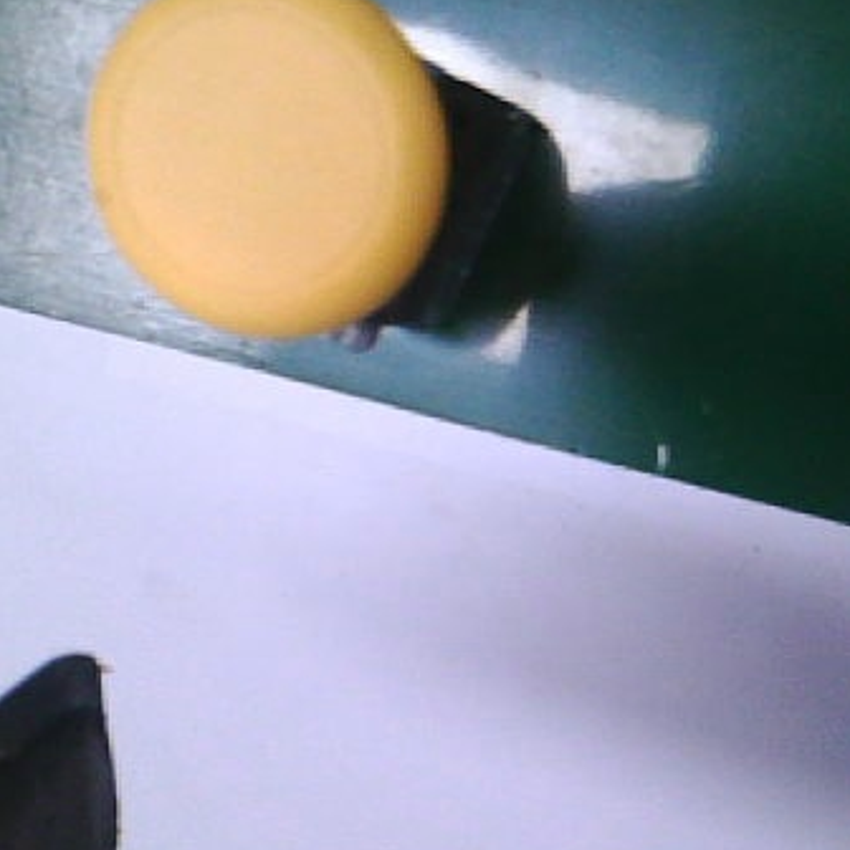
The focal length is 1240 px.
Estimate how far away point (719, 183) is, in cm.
19.5
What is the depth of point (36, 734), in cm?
9.7
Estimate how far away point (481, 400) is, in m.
0.205
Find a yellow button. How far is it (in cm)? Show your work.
Pixel: (264, 112)
Edges: (89, 149), (446, 149)
Apparent size = 446 − 89 = 357 px
Real size ≈ 3.4 cm
Distance from the camera = focal length × real size ÷ apparent size = 1240 × 3.4 ÷ 357 = 11.8 cm
